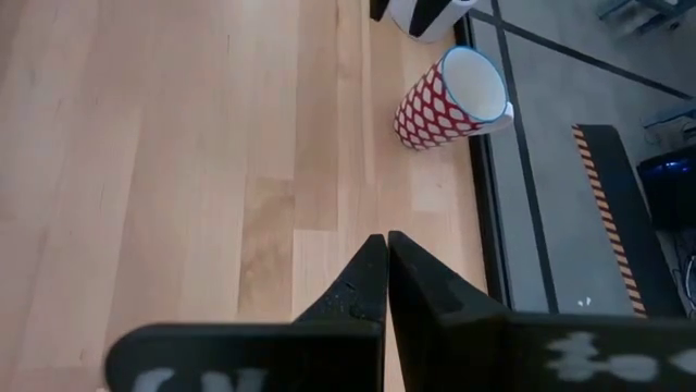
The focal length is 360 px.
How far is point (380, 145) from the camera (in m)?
0.41
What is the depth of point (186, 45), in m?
0.34
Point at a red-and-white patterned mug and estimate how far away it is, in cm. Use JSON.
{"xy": [455, 105], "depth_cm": 32.9}
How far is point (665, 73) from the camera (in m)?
2.89
